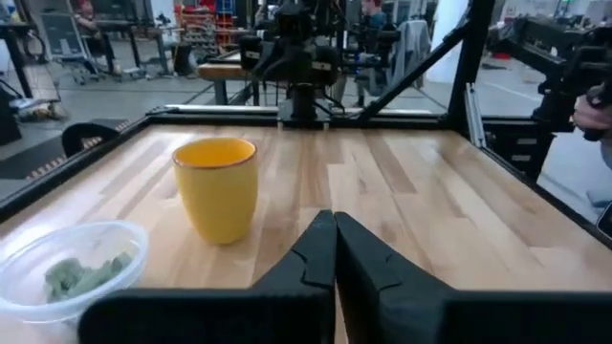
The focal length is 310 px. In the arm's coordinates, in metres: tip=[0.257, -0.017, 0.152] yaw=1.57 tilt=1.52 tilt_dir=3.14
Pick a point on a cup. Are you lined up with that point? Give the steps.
Cup: at (217, 186)
Going straight down, the gripper lands: below the image
Offset right in the image ≈ -0.099 m
Offset up in the image ≈ 0.179 m
Image right, in the arm's axes = (cos(yaw), sin(yaw)) = (cos(1.57), sin(1.57)) = (0.001, 1.000)
Image up, in the arm's axes = (-sin(yaw), cos(yaw)) = (-1.000, 0.001)
Move = offset right × image right + offset up × image up = -0.099 × (0.001, 1.000) + 0.179 × (-1.000, 0.001) = (-0.179, -0.099) m
New position = tip + move = (0.257, -0.017) + (-0.179, -0.099) = (0.078, -0.116) m
Length of the move = √((-0.179)² + (-0.099)²) = 0.205 m
Lined up (within 0.02 m)? 0.205 ≥ 0.02, so no
